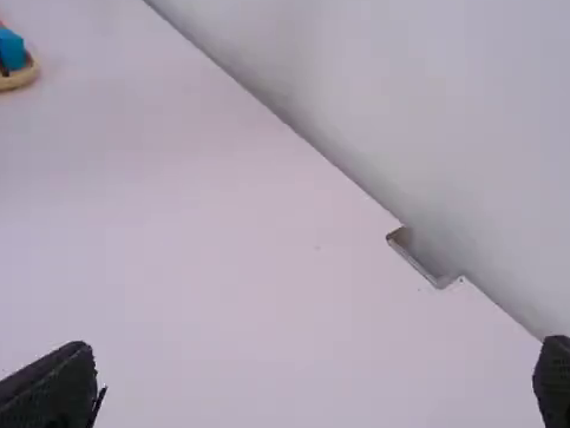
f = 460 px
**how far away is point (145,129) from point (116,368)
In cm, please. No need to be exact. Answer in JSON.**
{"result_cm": 24}

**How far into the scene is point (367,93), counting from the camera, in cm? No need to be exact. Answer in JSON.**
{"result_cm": 43}

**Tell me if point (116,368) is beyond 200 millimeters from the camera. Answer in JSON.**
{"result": true}

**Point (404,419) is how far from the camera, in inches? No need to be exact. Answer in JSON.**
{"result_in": 11}

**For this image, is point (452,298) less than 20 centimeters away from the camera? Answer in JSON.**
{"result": false}

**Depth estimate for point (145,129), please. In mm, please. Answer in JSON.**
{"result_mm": 448}

